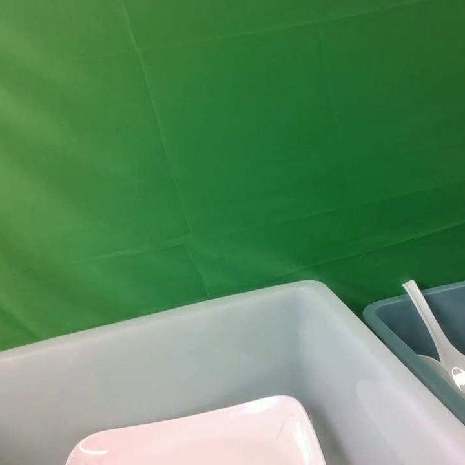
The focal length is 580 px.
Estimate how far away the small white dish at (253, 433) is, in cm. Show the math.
Real size ≈ 21.5 cm
Opposite edges: (106, 430), (313, 430)
Apparent size = 313 - 106 = 207 px
Distance from the camera = focal length · real size / apparent size = 580 · 21.5 / 207 = 60.2 cm
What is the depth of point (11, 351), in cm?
57.2
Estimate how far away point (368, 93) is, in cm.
63.0
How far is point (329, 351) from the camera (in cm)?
57.4
